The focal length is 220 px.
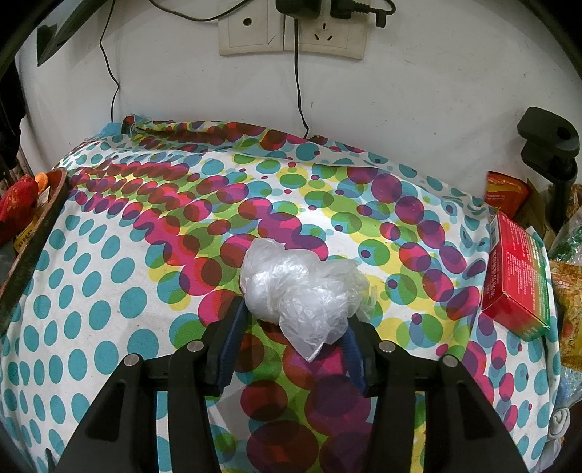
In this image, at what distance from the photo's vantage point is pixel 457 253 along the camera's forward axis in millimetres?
153

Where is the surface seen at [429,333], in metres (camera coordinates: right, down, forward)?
(0.088, 0.054, 0.113)

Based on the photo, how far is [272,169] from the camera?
21.4 cm

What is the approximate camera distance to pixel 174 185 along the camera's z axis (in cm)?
20.3

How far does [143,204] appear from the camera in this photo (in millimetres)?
185

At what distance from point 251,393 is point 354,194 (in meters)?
0.175

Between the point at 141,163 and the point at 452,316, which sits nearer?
the point at 452,316

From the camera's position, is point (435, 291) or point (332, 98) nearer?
point (435, 291)

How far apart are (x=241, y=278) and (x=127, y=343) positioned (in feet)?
0.300

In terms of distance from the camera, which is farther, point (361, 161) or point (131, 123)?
point (131, 123)

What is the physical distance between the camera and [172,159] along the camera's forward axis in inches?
9.35

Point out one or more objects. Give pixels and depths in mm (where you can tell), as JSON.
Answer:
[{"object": "crumpled clear plastic bag", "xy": [291, 287]}, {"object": "black clamp stand", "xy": [549, 145]}, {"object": "red box", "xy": [516, 276]}, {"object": "spotted tablecloth", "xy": [108, 291], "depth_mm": 127}]

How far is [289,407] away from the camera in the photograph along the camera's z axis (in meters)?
0.092

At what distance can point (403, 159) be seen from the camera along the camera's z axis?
227mm

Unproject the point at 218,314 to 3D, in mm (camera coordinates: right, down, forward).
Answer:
(-42, 40, 124)

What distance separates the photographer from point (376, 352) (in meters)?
0.074

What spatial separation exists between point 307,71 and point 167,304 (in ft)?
0.842

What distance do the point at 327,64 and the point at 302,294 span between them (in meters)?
0.232
